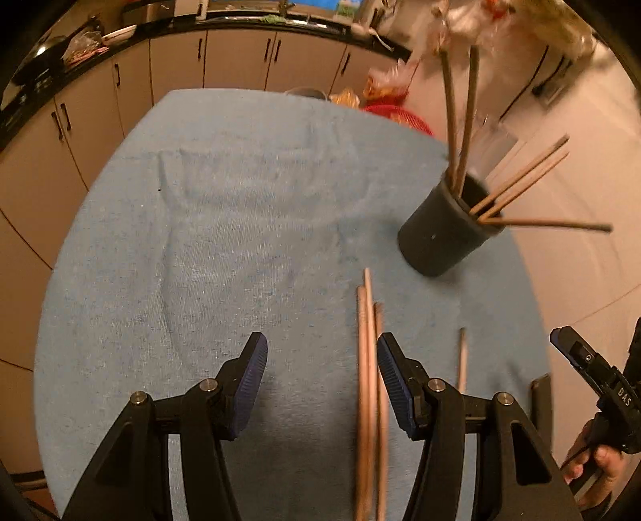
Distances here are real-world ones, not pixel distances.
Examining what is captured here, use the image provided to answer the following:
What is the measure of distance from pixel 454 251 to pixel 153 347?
27.2 cm

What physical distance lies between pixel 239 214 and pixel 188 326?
0.377ft

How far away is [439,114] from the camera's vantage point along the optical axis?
0.741m

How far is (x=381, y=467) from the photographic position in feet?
0.489

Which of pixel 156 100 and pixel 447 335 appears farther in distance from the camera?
pixel 156 100

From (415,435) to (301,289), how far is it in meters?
0.156

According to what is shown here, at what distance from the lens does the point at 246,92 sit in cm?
34.5

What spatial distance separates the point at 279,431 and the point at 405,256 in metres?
0.207

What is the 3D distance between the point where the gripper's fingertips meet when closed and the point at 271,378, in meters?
0.066

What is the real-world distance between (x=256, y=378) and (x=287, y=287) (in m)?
0.113

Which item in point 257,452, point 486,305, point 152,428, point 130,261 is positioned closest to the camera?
point 152,428

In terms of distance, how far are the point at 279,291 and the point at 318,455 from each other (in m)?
0.135

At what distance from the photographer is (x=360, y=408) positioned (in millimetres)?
171

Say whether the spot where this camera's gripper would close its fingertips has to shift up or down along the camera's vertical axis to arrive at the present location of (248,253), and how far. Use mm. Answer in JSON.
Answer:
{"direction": "up", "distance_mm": 54}

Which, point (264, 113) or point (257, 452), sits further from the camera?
point (264, 113)

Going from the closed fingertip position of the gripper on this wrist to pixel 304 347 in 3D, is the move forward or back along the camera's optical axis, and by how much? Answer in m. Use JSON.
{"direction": "forward", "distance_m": 0.054}

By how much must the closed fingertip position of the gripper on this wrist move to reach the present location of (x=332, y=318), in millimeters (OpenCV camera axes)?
(10, 1, 72)

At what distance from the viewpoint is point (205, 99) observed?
308 mm

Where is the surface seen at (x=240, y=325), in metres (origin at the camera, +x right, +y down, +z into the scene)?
(-0.061, 0.038, 0.178)

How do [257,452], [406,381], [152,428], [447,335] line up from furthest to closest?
[447,335] > [257,452] > [406,381] > [152,428]

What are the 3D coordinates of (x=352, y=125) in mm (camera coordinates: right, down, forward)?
(56, -260, 367)

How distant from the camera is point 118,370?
130 mm

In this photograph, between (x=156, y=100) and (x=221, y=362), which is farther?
(x=156, y=100)

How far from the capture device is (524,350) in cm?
25.6

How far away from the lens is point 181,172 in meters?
0.227

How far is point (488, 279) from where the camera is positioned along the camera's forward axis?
290 mm

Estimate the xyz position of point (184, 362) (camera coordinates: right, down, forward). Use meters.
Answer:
(-0.100, 0.064, 0.153)
